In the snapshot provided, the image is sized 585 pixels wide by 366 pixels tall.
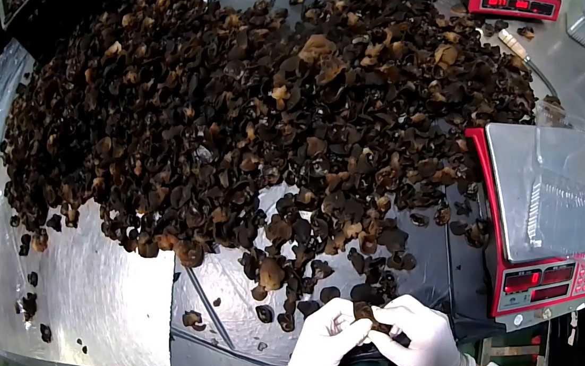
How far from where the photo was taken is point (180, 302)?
51.5 centimetres

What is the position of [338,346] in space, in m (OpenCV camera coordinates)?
(0.043, 0.174, 0.316)

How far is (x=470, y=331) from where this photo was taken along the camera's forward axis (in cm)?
43.9

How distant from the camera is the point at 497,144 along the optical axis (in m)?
0.425

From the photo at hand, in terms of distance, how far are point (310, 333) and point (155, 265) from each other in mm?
339

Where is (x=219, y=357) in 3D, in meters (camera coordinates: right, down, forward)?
(-0.135, 0.276, 0.477)

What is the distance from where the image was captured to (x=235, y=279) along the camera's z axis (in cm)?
51.2

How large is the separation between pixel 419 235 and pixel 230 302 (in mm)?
327

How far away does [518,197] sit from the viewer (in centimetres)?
39.4

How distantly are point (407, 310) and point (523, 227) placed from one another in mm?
236

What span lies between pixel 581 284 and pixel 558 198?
7.03 inches

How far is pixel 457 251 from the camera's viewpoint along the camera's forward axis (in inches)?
19.01

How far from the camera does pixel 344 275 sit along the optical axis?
493 mm

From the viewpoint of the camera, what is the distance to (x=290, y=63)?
0.503 metres

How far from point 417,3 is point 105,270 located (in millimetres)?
842

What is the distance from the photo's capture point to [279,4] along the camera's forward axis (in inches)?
27.26

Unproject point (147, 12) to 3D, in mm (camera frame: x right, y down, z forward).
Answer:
(-328, -358, 578)
